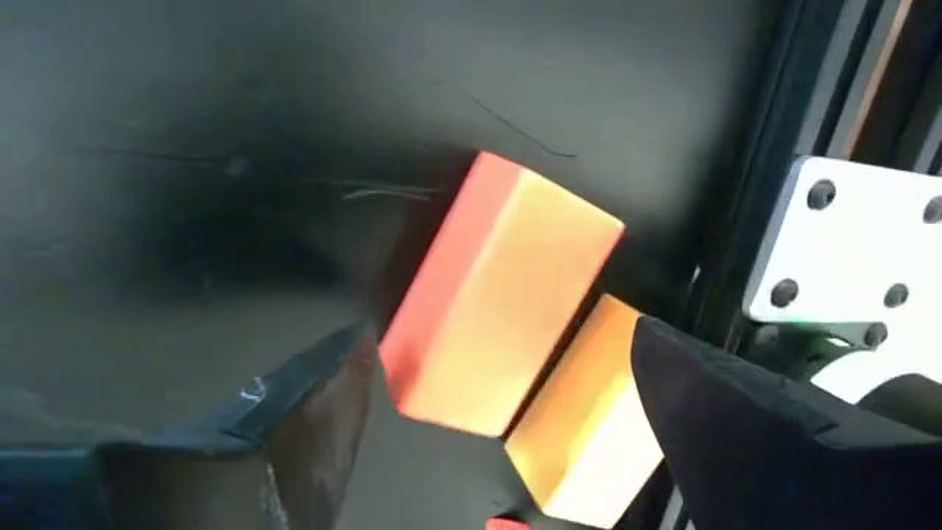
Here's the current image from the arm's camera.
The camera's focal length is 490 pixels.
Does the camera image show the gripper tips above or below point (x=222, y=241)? Below
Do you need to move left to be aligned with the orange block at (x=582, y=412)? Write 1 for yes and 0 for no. 0
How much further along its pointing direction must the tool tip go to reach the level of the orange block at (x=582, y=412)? 0.6 in
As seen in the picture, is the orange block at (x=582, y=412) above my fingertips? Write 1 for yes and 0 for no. 0
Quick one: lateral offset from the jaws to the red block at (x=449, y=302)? Left 0.6 in
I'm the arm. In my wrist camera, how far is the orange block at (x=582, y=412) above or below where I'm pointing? Down 1.2 in
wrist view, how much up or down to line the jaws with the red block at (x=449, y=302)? Up 0.4 in
